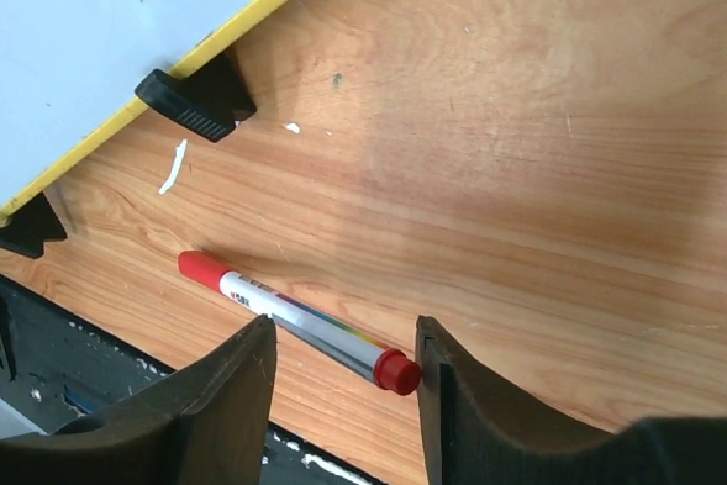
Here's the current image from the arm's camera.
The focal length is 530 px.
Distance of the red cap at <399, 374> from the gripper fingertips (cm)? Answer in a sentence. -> The distance separating the red cap at <399, 374> from the fingertips is 2.3 cm.
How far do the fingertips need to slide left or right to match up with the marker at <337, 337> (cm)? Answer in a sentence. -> The lateral move that lines the hand up with the marker at <337, 337> is 0.2 cm to the left.
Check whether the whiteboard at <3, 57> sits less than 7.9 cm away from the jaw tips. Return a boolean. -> false
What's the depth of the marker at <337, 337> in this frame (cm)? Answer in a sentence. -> The depth of the marker at <337, 337> is 14.7 cm.
